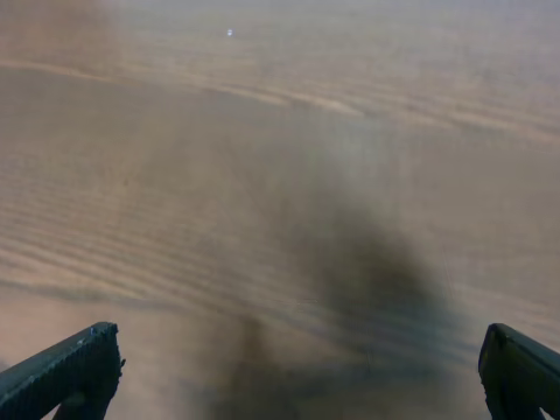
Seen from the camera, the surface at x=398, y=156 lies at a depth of 27 cm.
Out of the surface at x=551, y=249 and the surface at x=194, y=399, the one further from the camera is the surface at x=551, y=249.
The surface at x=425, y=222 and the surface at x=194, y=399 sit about 17 cm from each other.
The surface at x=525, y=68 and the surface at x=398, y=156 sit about 16 cm from each other.
